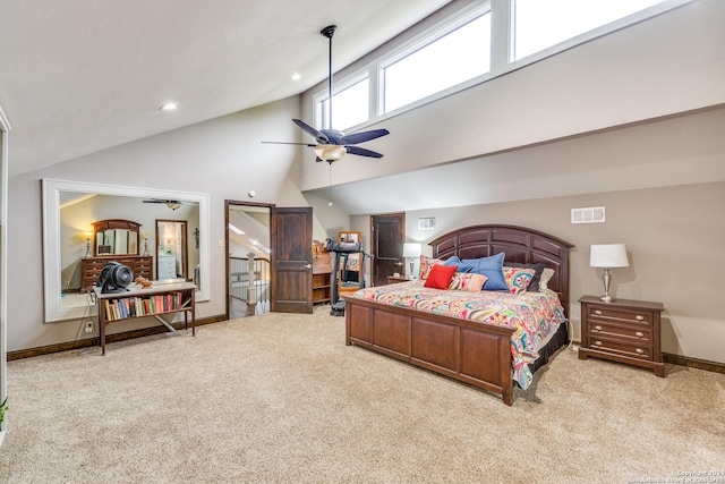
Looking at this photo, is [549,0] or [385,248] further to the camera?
[385,248]

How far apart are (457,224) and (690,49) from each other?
3389 millimetres

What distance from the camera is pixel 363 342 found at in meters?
4.00

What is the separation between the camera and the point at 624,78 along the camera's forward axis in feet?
9.24

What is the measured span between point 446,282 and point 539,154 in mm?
1933

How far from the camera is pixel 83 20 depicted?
4.32ft

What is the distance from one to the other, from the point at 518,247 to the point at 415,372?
253cm

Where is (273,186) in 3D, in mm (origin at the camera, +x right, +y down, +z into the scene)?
(-1691, -1056, 6180)

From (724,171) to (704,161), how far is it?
227 mm

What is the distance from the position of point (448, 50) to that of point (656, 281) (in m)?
3.76

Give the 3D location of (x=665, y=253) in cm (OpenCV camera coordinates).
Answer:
(338, 13, 362)

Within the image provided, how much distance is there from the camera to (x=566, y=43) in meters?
3.14

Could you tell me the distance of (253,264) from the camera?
7.11 meters

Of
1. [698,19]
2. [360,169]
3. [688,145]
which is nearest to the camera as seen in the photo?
[698,19]

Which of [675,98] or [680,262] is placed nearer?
[675,98]

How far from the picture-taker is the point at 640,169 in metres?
3.56

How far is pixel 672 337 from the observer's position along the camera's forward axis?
3586 mm

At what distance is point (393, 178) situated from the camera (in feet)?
18.0

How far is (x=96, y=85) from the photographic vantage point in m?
2.04

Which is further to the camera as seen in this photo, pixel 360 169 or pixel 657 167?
pixel 360 169

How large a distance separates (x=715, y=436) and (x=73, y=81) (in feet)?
15.3

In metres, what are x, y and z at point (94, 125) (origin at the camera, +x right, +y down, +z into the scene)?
(-2.37, -1.03, 2.88)

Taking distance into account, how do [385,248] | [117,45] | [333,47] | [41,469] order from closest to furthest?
1. [117,45]
2. [41,469]
3. [333,47]
4. [385,248]
